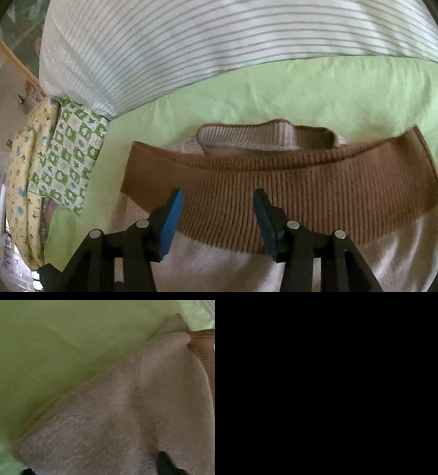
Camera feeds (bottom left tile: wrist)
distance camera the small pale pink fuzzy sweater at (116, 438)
Depth: 4.2 inches.
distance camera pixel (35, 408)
Depth: 4.6 inches.
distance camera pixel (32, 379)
Depth: 4.8 inches.
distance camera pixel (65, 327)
Depth: 5.9 inches.
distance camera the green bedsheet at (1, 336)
Depth: 4.6 inches.
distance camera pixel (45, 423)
Depth: 3.5 inches.
